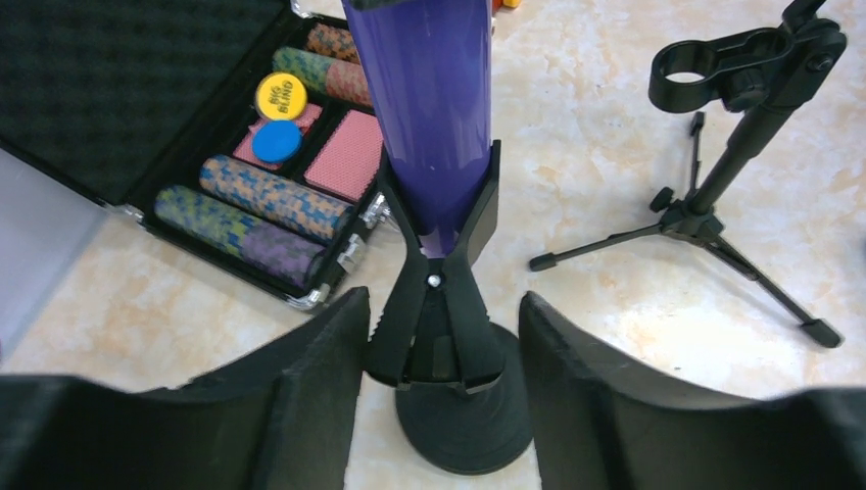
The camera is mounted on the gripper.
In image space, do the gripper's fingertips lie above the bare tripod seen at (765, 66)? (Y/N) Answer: N
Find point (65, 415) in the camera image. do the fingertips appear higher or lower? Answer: higher
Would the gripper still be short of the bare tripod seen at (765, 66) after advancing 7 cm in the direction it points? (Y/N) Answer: Y
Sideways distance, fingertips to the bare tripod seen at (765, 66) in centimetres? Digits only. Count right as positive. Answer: 14.4
